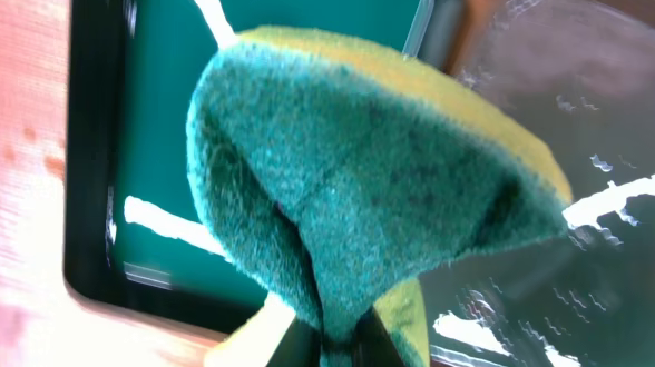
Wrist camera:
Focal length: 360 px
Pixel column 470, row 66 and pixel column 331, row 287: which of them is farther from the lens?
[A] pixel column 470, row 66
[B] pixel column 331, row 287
A

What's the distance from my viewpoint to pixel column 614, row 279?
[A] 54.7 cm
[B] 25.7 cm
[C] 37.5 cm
B

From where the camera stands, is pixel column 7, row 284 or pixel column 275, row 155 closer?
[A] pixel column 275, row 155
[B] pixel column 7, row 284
A

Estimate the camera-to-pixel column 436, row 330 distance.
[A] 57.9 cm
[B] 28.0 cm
B

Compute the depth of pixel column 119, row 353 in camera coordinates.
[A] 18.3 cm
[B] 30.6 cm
B

